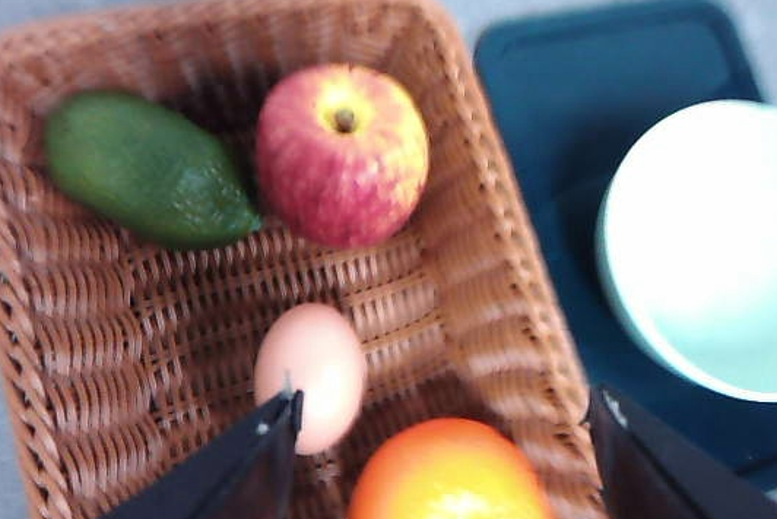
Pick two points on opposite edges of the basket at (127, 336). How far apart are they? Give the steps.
Real size ~ 20.1 cm
Opposite edges: (2, 374), (544, 268)
Size in the image = sqrt((544 - 2)**2 + (374 - 268)**2) = 552 px
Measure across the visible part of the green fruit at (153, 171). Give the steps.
Real size ~ 4.7 cm
Opposite edges: (124, 225), (183, 119)
Size in the image = sqrt((183 - 124)**2 + (225 - 119)**2) = 121 px
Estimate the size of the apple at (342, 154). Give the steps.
Real size ~ 7.4 cm
Opposite edges: (342, 65), (342, 247)
Size in the image = 247 - 65 = 182 px
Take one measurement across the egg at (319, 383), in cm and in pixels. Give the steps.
Real size ~ 5.0 cm
Opposite edges: (271, 325), (351, 422)
Size in the image = sqrt((351 - 271)**2 + (422 - 325)**2) = 126 px
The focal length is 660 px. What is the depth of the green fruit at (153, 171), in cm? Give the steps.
Depth = focal length * real size / size in the image = 660 * 4.7 / 121 = 25.6 cm
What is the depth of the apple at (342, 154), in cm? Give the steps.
Depth = focal length * real size / size in the image = 660 * 7.4 / 182 = 26.8 cm
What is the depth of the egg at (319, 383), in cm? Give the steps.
Depth = focal length * real size / size in the image = 660 * 5.0 / 126 = 26.2 cm
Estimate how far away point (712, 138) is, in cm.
33.3
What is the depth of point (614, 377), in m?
0.338
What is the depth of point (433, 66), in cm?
29.4
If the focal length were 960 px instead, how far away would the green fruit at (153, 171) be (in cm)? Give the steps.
Depth = focal length * real size / size in the image = 960 * 4.7 / 121 = 37.3 cm
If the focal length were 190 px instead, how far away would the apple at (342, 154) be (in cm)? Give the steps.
Depth = focal length * real size / size in the image = 190 * 7.4 / 182 = 7.7 cm
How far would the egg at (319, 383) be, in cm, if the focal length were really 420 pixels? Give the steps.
Depth = focal length * real size / size in the image = 420 * 5.0 / 126 = 16.7 cm
